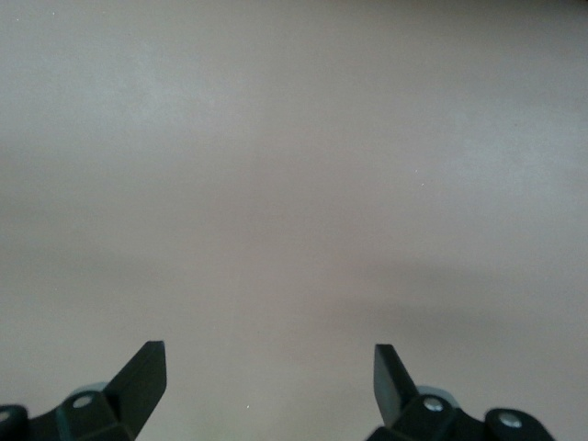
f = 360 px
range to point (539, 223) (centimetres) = 56.8
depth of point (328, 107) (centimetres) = 54.2
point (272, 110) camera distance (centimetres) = 54.3
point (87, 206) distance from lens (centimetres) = 56.8
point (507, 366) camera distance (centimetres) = 60.6
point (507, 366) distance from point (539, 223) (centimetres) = 25.0
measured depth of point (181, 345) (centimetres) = 60.4
